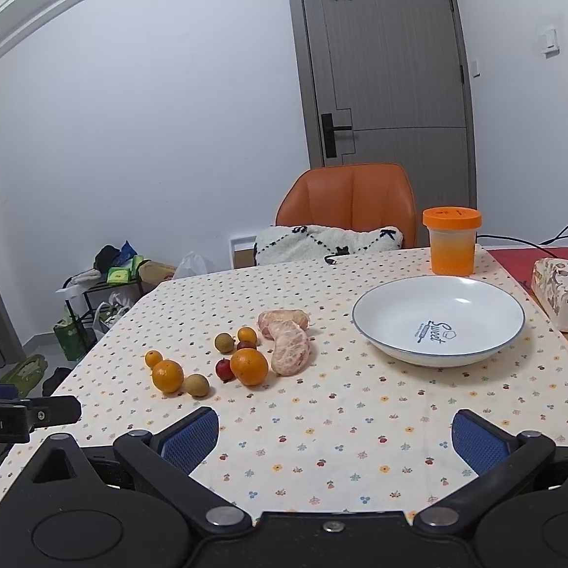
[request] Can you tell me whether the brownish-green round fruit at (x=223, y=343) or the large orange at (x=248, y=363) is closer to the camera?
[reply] The large orange is closer.
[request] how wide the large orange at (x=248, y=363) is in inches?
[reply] Best guess: 1.5 inches.
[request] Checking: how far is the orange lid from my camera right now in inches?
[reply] About 21.8 inches.
